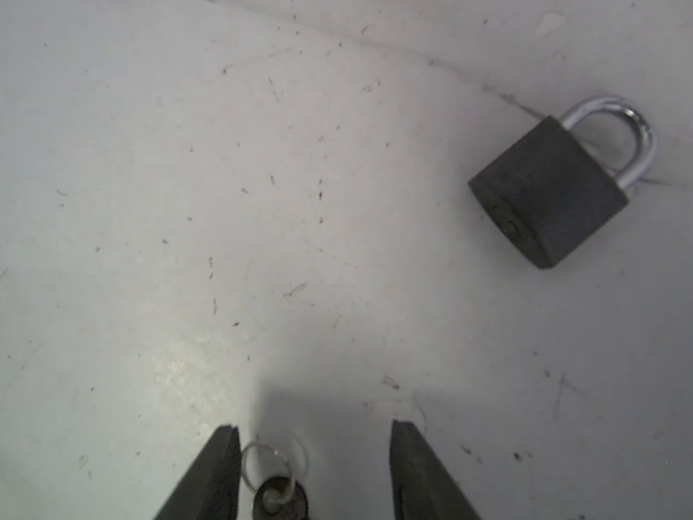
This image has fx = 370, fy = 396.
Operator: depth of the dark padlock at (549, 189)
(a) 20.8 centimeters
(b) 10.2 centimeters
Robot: (b) 10.2 centimeters
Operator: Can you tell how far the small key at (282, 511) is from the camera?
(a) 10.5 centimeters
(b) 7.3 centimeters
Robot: (a) 10.5 centimeters
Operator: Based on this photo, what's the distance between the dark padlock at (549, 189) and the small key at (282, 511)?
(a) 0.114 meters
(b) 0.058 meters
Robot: (a) 0.114 meters
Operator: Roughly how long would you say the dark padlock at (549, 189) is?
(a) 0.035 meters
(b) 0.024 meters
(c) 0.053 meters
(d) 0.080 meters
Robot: (c) 0.053 meters
